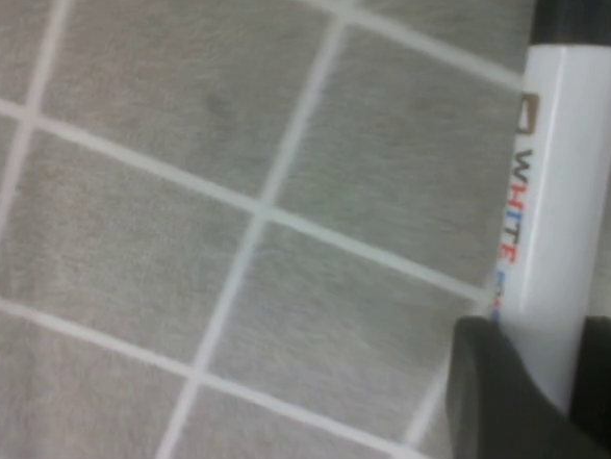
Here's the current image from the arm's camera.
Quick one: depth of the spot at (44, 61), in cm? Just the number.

12.7

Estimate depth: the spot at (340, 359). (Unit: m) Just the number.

0.140

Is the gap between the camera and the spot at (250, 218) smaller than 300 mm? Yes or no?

Yes

